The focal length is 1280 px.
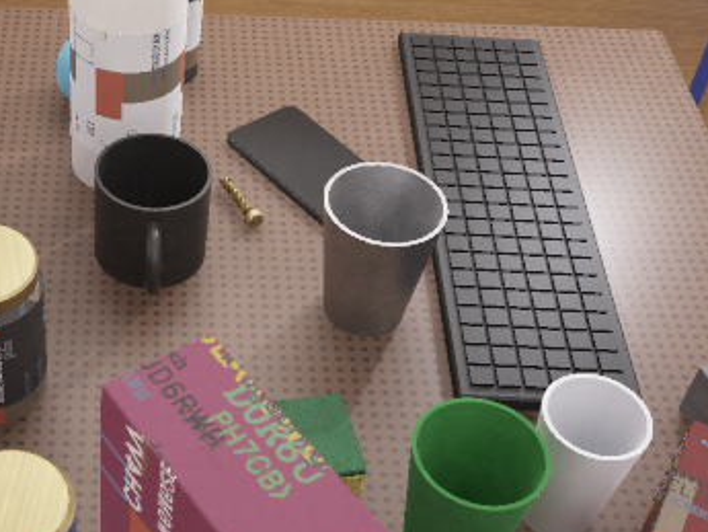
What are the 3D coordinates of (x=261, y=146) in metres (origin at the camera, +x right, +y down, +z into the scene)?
(-0.077, -0.099, 1.069)

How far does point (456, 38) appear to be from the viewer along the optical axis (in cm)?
120.3

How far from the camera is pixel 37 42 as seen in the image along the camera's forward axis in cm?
114.4

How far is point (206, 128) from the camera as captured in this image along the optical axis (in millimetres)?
1090

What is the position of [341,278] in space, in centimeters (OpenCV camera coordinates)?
(-0.9, 0.9, 90.5)

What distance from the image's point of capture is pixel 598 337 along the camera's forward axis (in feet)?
3.134

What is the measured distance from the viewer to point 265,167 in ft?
3.450

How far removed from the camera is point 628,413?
812 mm

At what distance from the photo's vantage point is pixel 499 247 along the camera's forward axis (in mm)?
1009

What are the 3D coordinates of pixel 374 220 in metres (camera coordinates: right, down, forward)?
(0.014, -0.033, 0.951)

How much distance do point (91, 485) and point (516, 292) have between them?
0.352 metres

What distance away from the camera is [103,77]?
3.068 ft

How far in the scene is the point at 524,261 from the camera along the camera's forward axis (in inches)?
39.45
